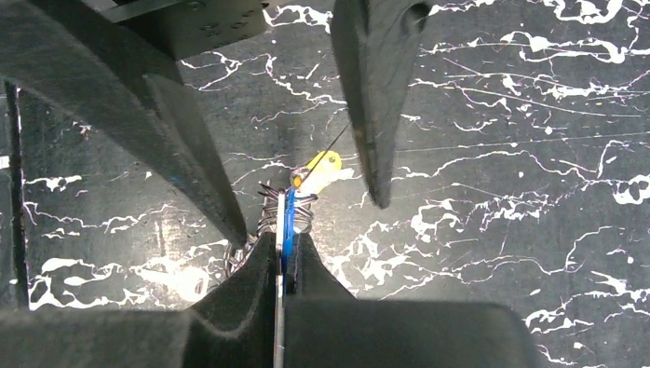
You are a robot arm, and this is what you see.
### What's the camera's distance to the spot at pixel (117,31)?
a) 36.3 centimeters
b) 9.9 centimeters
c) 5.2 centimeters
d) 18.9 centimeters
b) 9.9 centimeters

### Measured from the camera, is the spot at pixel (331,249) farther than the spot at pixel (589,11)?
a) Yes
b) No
b) No

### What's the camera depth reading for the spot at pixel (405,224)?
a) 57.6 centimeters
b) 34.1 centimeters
b) 34.1 centimeters

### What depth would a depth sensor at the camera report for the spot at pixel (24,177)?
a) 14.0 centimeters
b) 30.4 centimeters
b) 30.4 centimeters

